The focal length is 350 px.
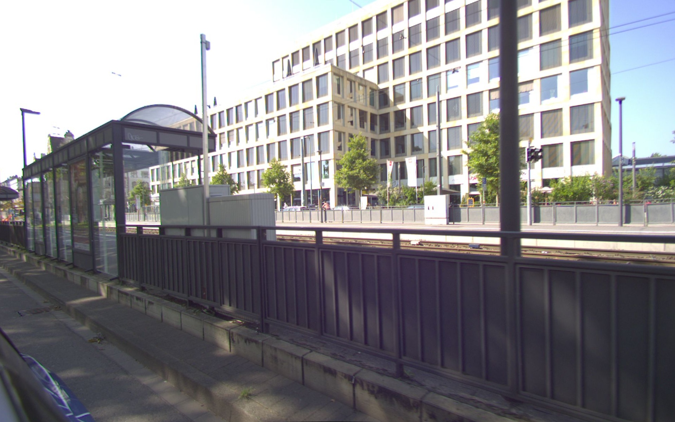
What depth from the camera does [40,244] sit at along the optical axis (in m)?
9.41

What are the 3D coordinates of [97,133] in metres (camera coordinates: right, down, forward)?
(-4.15, -1.31, 6.22)

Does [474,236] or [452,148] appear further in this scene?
[452,148]

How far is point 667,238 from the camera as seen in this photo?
9.18m

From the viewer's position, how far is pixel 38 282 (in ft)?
23.7

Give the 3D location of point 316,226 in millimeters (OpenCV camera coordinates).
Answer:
(-118, 125, 2710)

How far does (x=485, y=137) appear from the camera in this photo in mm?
26719

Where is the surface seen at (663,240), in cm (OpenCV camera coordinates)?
(872, 77, 923)

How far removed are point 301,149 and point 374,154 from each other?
53.9 ft

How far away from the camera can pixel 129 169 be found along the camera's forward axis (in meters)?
9.66

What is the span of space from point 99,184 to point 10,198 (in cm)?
2262

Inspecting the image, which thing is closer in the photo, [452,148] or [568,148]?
[568,148]

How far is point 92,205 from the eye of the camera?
637 cm

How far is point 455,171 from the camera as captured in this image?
46.7 meters

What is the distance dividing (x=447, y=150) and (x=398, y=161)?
24.5 ft

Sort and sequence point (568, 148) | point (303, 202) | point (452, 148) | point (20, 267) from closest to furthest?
point (20, 267)
point (568, 148)
point (452, 148)
point (303, 202)

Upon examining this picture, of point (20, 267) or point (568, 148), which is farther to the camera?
point (568, 148)

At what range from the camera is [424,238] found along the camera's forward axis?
13.7 m

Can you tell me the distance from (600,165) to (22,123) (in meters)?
45.4

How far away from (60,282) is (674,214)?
18.2 metres

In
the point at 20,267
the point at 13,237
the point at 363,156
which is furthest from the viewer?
the point at 363,156

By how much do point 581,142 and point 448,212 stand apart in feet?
98.8

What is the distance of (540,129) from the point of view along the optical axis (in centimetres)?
3994
